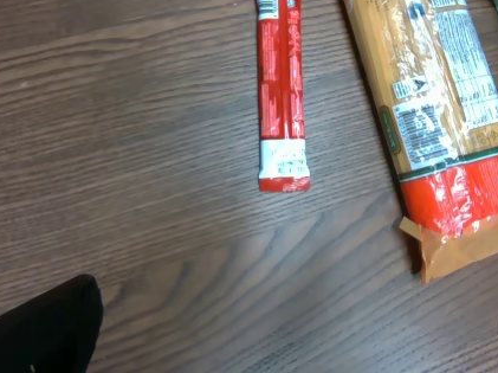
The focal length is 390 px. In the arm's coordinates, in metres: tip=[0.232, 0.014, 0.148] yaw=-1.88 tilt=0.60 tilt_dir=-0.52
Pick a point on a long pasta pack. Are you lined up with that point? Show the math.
Long pasta pack: pixel (466, 193)
Where the gripper would land if it went straight down: (261, 243)
Gap right in the picture ≈ 0.129 m
Gap up in the picture ≈ 0.033 m
Picture right, in the arm's axes = (cos(yaw), sin(yaw)) = (cos(-1.88), sin(-1.88)) = (-0.304, -0.953)
Picture up, in the arm's axes = (-sin(yaw), cos(yaw)) = (0.953, -0.304)
Move = gap right × picture right + gap up × picture up = 0.129 × (-0.304, -0.953) + 0.033 × (0.953, -0.304) = (-0.008, -0.133) m
Goal = tip + move = (0.232, 0.014) + (-0.008, -0.133) = (0.224, -0.119) m
Length of the move = √((-0.008)² + (-0.133)²) = 0.133 m
Lined up (within 0.02 m)? 0.133 ≥ 0.02, so no
